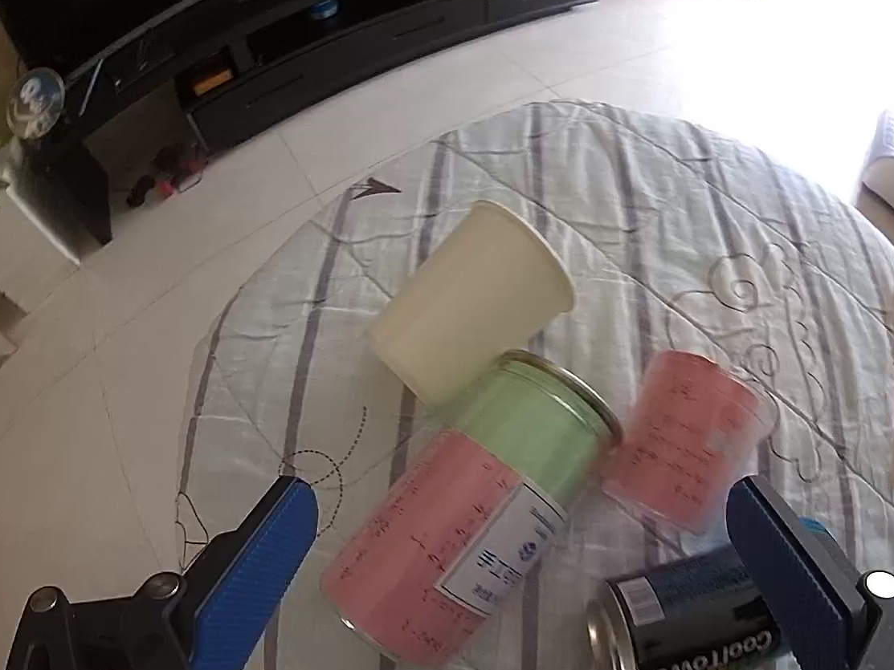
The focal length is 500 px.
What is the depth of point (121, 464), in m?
0.890
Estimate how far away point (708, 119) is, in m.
1.417
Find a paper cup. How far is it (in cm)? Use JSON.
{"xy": [491, 285], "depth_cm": 21.8}
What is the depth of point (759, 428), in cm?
20.5
